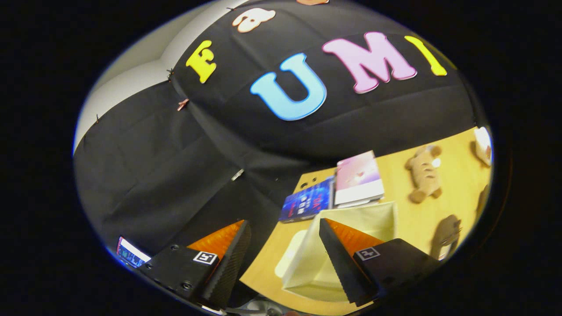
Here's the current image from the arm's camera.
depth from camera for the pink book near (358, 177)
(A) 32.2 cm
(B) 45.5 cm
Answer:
(B) 45.5 cm
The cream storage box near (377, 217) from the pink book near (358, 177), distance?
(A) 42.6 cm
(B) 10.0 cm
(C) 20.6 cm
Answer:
(C) 20.6 cm
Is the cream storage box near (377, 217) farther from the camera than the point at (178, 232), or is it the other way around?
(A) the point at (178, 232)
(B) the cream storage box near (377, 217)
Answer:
(A) the point at (178, 232)
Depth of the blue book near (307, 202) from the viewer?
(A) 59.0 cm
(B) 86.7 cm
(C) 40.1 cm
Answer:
(A) 59.0 cm
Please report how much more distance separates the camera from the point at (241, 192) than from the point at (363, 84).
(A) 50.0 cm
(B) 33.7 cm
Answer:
(A) 50.0 cm
